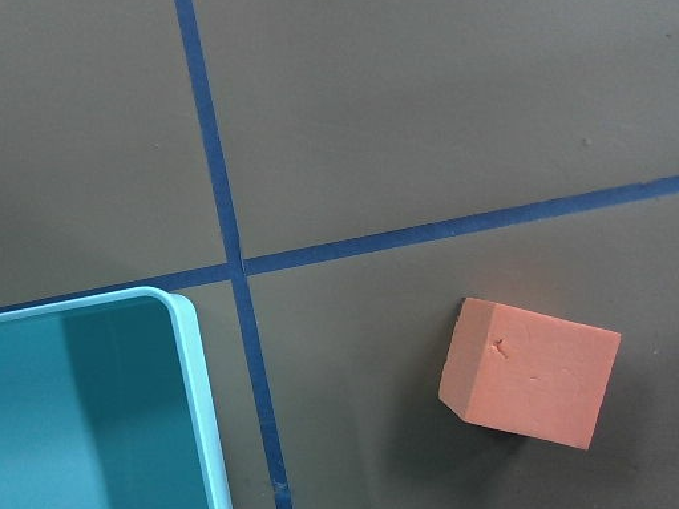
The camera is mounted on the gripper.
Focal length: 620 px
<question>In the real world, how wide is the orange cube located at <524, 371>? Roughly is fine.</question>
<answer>8 cm</answer>
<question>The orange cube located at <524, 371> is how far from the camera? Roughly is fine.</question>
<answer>30 cm</answer>
